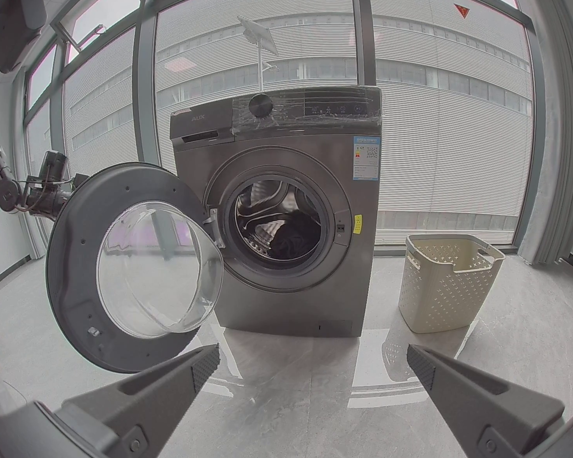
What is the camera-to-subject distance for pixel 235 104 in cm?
47.9

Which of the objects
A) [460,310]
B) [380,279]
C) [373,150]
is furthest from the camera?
[380,279]

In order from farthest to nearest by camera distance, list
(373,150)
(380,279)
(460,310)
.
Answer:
(380,279), (460,310), (373,150)

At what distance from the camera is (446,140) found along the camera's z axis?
0.995 m

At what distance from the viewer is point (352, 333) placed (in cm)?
67.4

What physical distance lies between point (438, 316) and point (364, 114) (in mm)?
746

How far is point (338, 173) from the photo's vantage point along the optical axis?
0.493m

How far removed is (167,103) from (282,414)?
6.067 feet

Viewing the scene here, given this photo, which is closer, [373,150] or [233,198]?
[373,150]

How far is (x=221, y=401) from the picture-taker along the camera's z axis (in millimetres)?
497

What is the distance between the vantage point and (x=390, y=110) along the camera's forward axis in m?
1.004

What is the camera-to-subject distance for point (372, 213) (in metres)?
0.511

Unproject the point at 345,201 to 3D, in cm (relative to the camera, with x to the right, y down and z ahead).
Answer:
(15.4, -7.3, 51.9)

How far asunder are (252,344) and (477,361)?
0.884 metres

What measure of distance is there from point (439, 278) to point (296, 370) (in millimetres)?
582

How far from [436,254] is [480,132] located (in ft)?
3.239

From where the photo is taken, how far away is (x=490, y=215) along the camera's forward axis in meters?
1.090

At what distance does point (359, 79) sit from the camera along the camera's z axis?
96.6 cm

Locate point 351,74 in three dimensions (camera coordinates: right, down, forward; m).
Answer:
(0.363, -0.939, 1.013)

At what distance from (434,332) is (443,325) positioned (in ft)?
0.162

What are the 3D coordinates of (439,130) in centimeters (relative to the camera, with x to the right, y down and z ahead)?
(93.0, -63.8, 98.2)

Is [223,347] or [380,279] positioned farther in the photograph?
[380,279]

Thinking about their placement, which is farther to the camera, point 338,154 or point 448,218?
point 448,218
